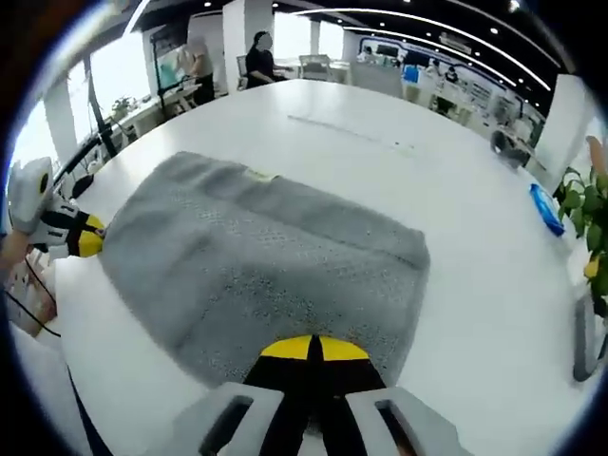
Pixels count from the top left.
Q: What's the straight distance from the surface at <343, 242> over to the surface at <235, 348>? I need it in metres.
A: 0.103 metres
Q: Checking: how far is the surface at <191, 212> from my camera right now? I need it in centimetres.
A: 16.3 centimetres
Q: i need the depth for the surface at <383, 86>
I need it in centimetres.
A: 105.6 centimetres
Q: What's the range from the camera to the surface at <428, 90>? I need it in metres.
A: 1.703 metres
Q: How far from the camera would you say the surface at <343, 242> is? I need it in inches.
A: 5.7 inches
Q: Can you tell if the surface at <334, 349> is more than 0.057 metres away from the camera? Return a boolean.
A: true
